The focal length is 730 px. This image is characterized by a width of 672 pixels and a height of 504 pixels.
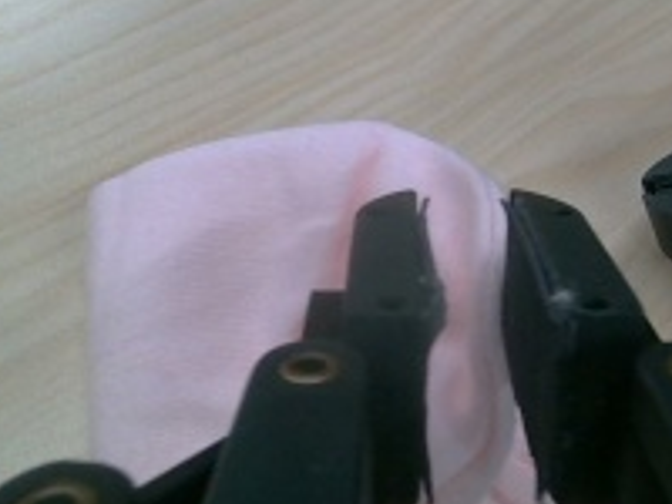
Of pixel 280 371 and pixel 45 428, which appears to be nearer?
pixel 280 371

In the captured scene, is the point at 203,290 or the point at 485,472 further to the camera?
the point at 203,290

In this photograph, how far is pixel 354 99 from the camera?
19.5 centimetres

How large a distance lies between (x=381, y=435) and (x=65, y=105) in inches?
5.35

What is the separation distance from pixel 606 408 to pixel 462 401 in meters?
0.037

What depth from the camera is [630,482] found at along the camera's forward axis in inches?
2.95

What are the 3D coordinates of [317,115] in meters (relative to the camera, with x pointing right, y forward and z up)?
(-0.005, 0.190, 0.036)

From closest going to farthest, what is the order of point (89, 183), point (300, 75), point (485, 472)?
point (485, 472)
point (89, 183)
point (300, 75)

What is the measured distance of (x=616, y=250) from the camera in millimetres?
184

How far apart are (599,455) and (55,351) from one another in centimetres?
11.3

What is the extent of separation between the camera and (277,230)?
163 mm

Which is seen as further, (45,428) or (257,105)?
(257,105)

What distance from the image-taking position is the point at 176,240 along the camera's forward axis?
0.518ft

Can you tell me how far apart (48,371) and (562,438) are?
0.109 m

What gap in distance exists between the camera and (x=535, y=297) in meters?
0.084

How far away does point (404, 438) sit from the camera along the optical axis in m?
0.078

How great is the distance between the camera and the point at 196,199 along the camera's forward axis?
0.164 m

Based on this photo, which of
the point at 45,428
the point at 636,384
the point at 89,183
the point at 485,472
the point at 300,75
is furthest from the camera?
the point at 300,75

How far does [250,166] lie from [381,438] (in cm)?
10.0

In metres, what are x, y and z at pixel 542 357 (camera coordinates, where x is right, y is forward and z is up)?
(0.023, 0.081, -0.012)

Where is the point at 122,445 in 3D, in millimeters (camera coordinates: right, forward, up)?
(-37, 133, -34)

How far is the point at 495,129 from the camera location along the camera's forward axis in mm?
197

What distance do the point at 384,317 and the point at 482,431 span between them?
1.70 inches
